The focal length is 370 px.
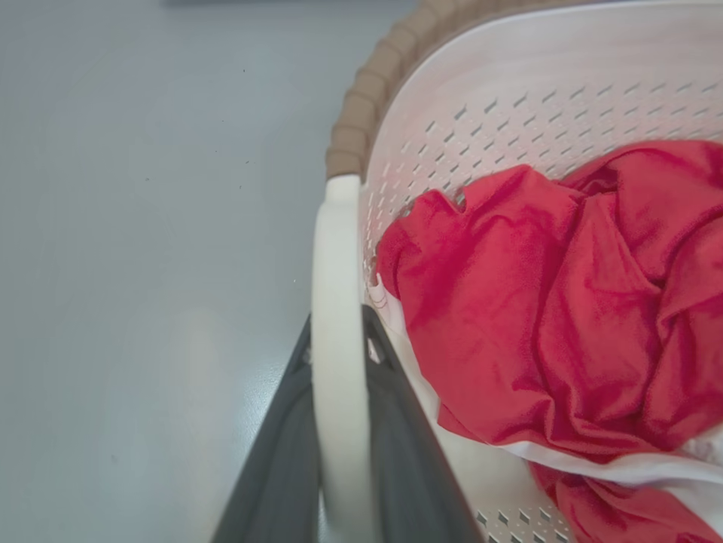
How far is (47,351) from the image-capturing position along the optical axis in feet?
1.237

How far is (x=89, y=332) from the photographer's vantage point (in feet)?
1.260

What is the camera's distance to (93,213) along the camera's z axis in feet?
1.316

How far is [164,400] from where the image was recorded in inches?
15.09

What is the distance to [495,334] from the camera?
0.203m

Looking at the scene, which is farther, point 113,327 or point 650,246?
point 113,327

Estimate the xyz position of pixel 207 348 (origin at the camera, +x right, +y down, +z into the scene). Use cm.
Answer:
(-16.8, 8.3, 39.7)

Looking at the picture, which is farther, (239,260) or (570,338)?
(239,260)

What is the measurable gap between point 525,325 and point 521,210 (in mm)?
65

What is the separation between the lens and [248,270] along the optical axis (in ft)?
1.359

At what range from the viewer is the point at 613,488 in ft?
0.589

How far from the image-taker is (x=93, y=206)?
402mm

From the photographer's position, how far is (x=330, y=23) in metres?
0.451

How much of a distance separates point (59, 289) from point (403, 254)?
0.398 metres

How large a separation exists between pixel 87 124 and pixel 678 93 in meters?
0.539

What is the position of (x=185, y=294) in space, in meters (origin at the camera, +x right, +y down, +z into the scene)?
(-0.195, 0.026, 0.401)

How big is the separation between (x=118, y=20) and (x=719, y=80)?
0.584 m

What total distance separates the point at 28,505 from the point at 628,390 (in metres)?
0.536

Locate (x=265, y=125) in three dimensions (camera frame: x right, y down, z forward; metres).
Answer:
(-0.116, -0.176, 0.434)

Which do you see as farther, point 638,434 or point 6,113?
point 6,113

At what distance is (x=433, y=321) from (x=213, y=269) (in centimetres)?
29.1
